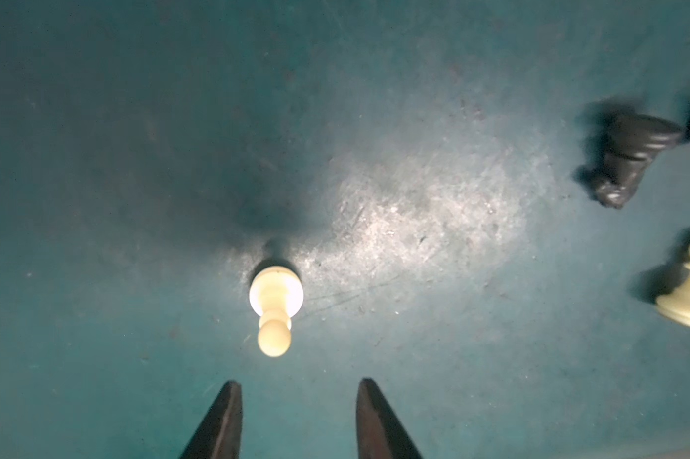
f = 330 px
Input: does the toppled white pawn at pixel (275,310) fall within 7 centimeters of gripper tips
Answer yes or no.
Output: yes
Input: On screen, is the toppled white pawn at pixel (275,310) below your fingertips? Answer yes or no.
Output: no
